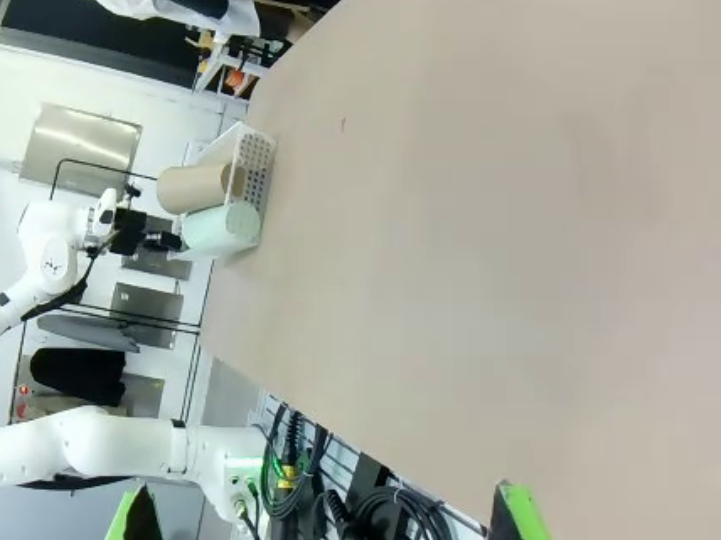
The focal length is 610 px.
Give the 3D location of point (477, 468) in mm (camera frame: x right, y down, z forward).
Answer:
(81, 133, 394)

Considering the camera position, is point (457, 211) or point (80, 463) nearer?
point (457, 211)

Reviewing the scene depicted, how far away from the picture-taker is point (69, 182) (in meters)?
3.896

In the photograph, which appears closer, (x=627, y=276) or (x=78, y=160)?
(x=627, y=276)

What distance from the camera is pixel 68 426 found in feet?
3.096

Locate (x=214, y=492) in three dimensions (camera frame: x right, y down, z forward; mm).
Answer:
(-268, 409, 1058)

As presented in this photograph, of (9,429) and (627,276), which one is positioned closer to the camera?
(627,276)

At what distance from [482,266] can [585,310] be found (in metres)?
0.111

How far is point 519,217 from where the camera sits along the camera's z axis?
0.418 metres

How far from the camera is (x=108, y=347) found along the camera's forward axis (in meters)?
4.007

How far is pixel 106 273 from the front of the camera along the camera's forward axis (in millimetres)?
4037

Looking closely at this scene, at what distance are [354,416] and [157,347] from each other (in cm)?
389.4

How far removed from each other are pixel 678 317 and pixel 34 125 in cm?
440.3

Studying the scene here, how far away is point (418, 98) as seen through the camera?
1.935ft

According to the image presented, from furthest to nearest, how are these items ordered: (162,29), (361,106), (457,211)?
(162,29), (361,106), (457,211)

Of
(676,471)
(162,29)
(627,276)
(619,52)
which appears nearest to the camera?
(676,471)

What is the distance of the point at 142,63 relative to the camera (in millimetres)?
4154

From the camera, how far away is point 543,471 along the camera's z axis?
34.2 cm

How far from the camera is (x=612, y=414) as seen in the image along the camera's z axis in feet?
1.008

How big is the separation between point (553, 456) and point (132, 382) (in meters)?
4.181

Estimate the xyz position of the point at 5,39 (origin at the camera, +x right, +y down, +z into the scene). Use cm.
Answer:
(-254.7, -175.5, 374.7)

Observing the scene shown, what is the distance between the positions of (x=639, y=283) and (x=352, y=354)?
0.336m

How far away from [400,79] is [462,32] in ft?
0.376
